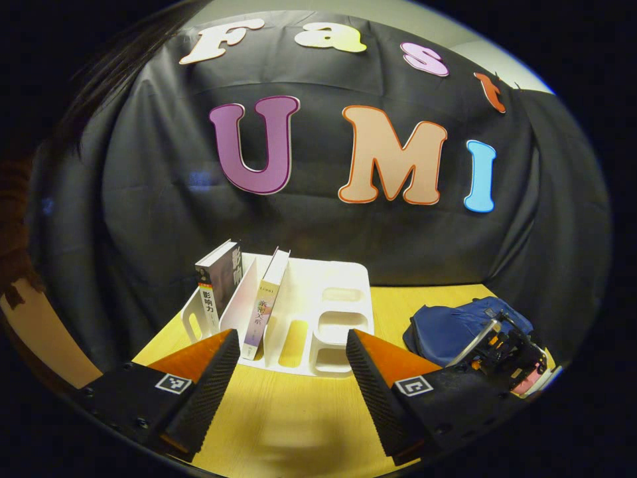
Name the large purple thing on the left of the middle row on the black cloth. A letter U
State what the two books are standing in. The two books are standing in a white plastic organizer.
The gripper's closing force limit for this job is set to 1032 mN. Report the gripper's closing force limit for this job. 1032 mN
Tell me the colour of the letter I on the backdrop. The letter I is light blue.
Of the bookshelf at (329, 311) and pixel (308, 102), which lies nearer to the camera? the bookshelf at (329, 311)
